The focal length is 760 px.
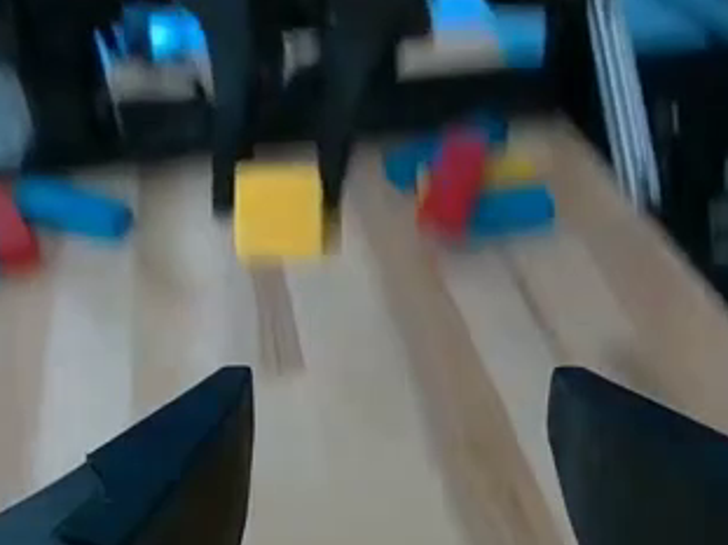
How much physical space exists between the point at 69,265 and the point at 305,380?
17.3 centimetres

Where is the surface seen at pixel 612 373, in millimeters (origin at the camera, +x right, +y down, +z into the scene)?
(123, 50, 382)

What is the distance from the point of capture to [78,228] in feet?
1.535

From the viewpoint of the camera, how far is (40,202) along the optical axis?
1.564ft

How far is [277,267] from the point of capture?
445 millimetres

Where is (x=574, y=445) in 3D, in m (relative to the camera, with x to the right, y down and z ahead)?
(0.027, 0.022, 0.097)

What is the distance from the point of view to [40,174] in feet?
1.688

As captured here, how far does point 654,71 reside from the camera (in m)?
0.581

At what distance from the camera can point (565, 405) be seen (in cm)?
10.1

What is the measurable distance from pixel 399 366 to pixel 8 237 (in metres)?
0.247

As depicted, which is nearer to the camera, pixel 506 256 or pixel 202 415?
pixel 202 415

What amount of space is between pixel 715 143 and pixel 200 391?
60.7 centimetres

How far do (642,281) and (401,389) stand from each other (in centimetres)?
16.1

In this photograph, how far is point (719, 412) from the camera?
0.362 m

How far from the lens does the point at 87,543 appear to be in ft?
0.189

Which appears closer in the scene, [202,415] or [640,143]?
[202,415]

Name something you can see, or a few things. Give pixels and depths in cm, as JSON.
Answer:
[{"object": "held block", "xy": [279, 214], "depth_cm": 24.9}]

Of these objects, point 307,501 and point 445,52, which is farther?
point 445,52
